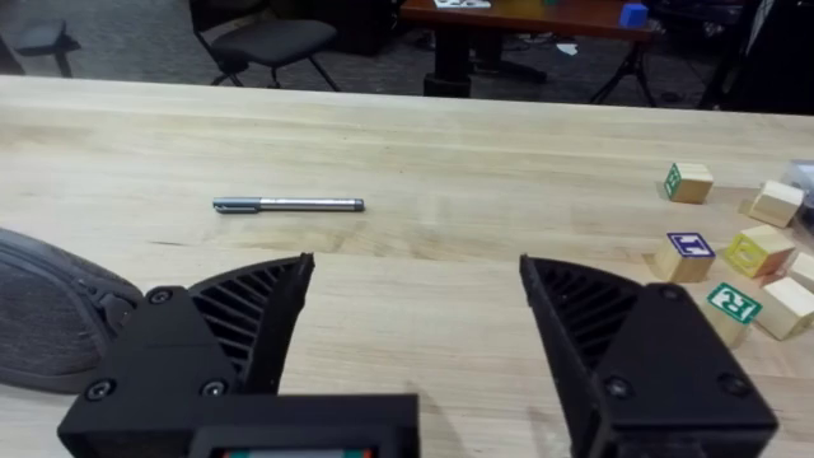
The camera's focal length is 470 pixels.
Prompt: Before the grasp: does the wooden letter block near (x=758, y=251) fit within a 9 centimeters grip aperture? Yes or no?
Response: yes

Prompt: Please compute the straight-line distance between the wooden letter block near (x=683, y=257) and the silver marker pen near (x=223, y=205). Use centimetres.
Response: 40.2 centimeters

